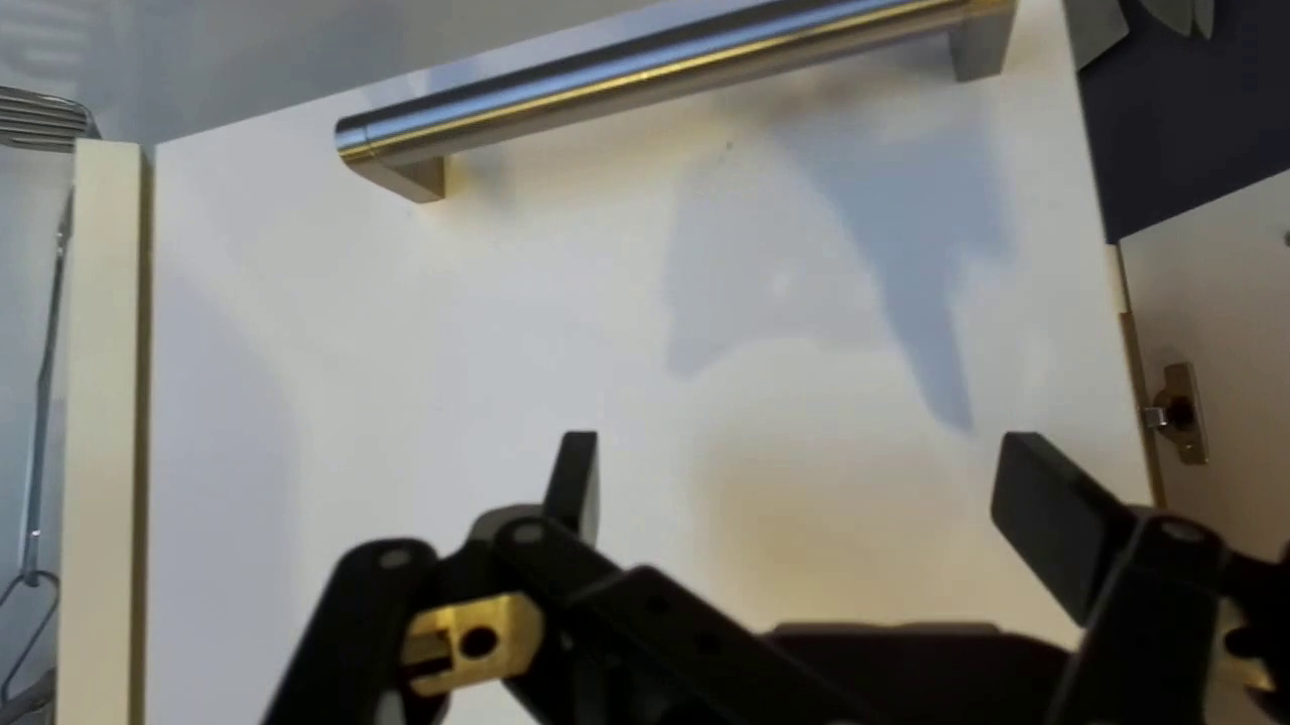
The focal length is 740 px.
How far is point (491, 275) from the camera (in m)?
0.229
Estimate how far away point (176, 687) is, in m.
0.239
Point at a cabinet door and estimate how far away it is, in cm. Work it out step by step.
Position in the image: (546, 322)
Endpoints: (153, 408), (1116, 317)
Size in the image = √((1116 - 153)² + (408 - 317)²) = 967 px
True size ≈ 29.6 cm
Distance from the camera = focal length · true size / size in the image = 740 · 29.6 / 967 = 22.7 cm
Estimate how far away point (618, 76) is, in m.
0.190
